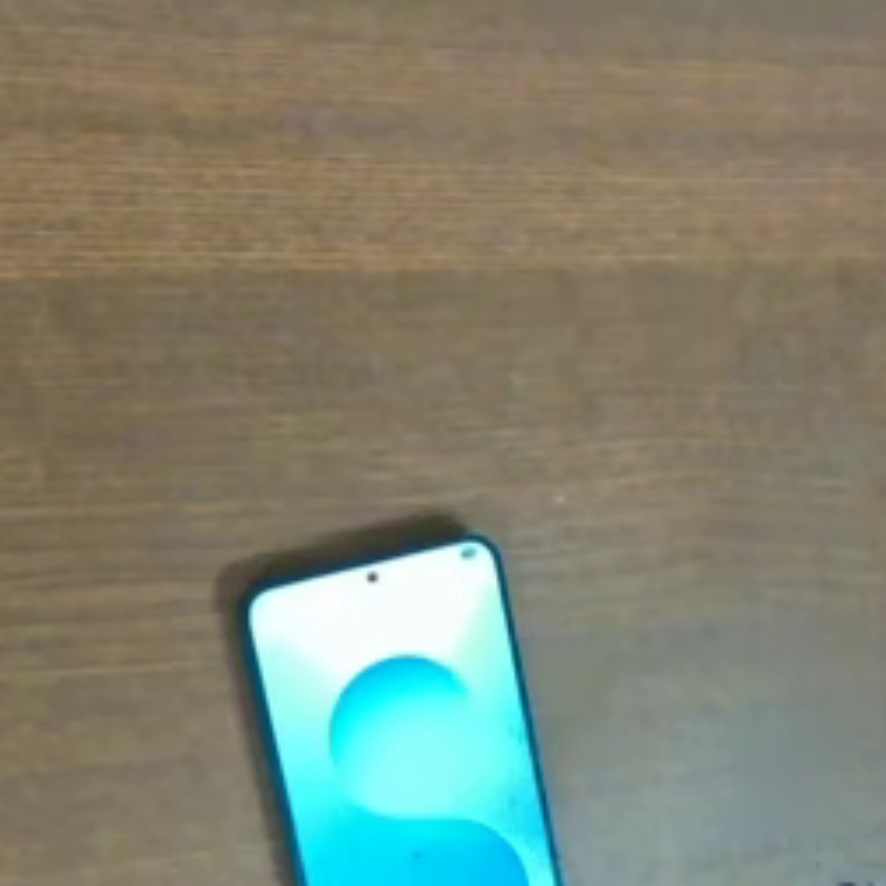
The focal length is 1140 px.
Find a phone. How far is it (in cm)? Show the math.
Pixel: (379, 639)
Opposite edges: (295, 856), (544, 801)
Apparent size = √((544 - 295)² + (856 - 801)²) = 255 px
Real size ≈ 7.4 cm
Distance = focal length · real size / apparent size = 1140 · 7.4 / 255 = 33.1 cm
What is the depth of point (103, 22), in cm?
29.2
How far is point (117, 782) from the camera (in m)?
0.304
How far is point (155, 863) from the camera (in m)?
0.308
